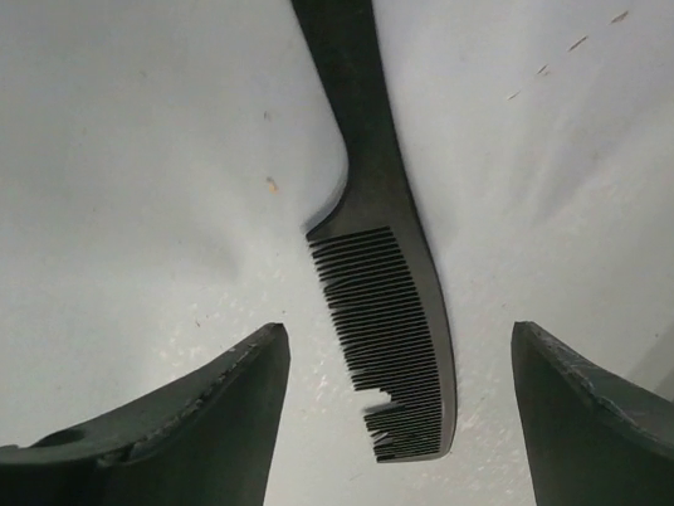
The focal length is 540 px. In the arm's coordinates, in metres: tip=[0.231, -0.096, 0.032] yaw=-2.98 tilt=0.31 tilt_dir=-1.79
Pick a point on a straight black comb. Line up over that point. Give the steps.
Straight black comb: pixel (371, 254)
Going straight down, the gripper lands at: (389, 285)
Offset right in the image ≈ -0.004 m
Offset up in the image ≈ 0.012 m
Image right, in the arm's axes = (cos(yaw), sin(yaw)) = (cos(-2.98), sin(-2.98)) = (-0.987, -0.161)
Image up, in the arm's axes = (-sin(yaw), cos(yaw)) = (0.161, -0.987)
Move = offset right * image right + offset up * image up = -0.004 * (-0.987, -0.161) + 0.012 * (0.161, -0.987) = (0.006, -0.011) m
Goal = tip + move = (0.231, -0.096) + (0.006, -0.011) = (0.237, -0.107) m
Distance to move = sqrt(0.006^2 + (-0.011)^2) = 0.013 m
Lined up before moving (within 0.02 m)? 0.013 < 0.02, so yes
